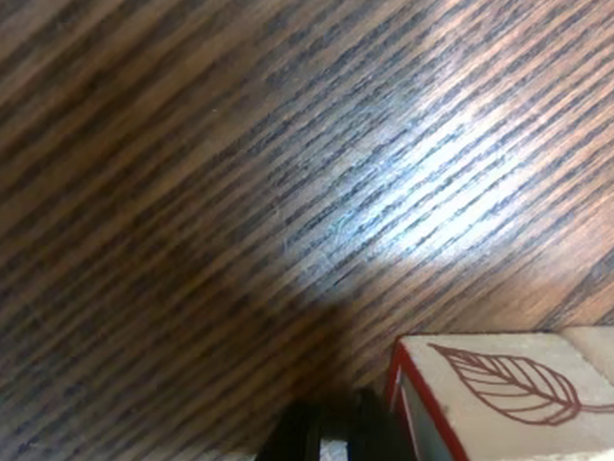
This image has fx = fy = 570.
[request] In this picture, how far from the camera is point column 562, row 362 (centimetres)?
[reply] ~8.8 cm
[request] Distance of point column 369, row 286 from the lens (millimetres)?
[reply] ~88 mm
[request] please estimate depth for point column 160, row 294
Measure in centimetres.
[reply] ~8.2 cm
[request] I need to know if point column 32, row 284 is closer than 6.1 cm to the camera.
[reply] No
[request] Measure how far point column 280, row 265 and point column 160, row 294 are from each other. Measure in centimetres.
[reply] ~1.8 cm
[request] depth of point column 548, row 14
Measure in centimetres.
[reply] ~7.6 cm
